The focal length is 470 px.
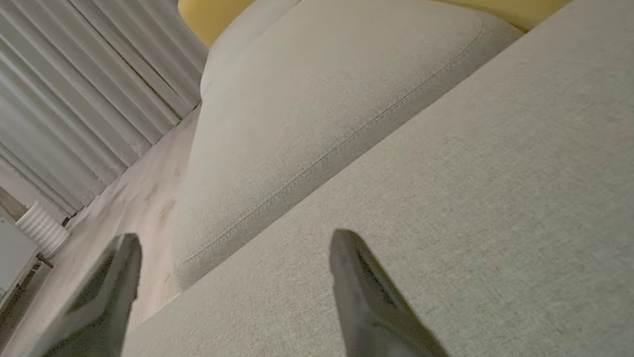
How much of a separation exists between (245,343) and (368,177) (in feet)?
0.566

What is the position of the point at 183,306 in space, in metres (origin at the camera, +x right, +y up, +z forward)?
(-0.129, -0.125, 0.440)

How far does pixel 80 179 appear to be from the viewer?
12.110ft

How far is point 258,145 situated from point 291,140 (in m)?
0.074

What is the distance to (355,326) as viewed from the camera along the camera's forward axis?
88mm

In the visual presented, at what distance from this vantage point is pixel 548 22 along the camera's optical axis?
45.3cm

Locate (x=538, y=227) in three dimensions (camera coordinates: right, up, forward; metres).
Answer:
(0.108, -0.025, 0.253)

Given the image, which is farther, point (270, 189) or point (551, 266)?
point (270, 189)

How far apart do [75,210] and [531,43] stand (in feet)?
13.345

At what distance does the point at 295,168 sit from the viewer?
0.623 meters

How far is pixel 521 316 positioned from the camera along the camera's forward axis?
22.0cm

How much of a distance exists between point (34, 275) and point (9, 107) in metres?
1.410

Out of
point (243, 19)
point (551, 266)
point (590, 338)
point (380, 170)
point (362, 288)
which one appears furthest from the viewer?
point (243, 19)

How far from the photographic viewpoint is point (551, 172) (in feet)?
0.909

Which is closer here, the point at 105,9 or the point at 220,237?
the point at 220,237

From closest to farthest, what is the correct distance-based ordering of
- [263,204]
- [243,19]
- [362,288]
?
[362,288], [263,204], [243,19]

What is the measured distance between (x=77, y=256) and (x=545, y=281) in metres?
2.884

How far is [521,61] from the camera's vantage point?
406mm

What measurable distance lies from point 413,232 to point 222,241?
382 millimetres

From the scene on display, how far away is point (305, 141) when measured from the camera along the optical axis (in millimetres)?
634

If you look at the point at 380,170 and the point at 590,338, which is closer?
the point at 590,338

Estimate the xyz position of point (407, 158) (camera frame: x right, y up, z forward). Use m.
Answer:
(0.068, 0.015, 0.386)

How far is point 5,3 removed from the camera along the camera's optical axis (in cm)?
312.9
